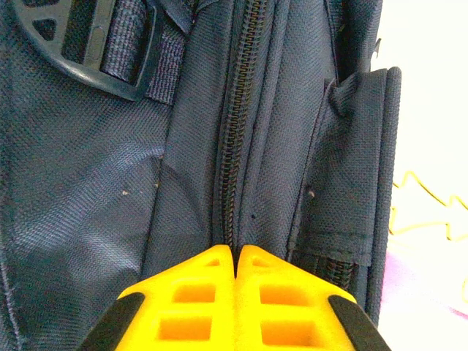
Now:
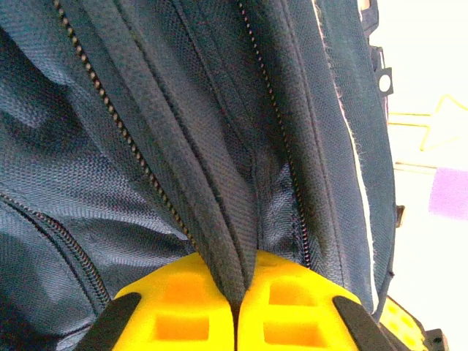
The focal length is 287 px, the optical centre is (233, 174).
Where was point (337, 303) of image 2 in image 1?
on the gripper
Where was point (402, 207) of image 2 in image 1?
hidden
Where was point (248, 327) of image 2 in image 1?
on the gripper
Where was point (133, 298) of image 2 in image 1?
on the gripper
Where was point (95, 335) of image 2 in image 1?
on the gripper
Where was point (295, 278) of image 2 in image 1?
on the gripper
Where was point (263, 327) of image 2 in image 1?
on the gripper
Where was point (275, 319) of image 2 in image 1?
on the gripper
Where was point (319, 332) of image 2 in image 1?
on the gripper
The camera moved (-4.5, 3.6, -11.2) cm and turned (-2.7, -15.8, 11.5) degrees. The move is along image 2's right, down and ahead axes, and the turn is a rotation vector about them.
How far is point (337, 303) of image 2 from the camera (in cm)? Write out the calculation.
Match in image 1: it moves with the camera, so can't triangulate
Depth by eye ≈ 6.0 cm
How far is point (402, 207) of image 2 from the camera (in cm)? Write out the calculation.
Match in image 1: hidden, so can't triangulate
Depth by eye ≈ 48.8 cm
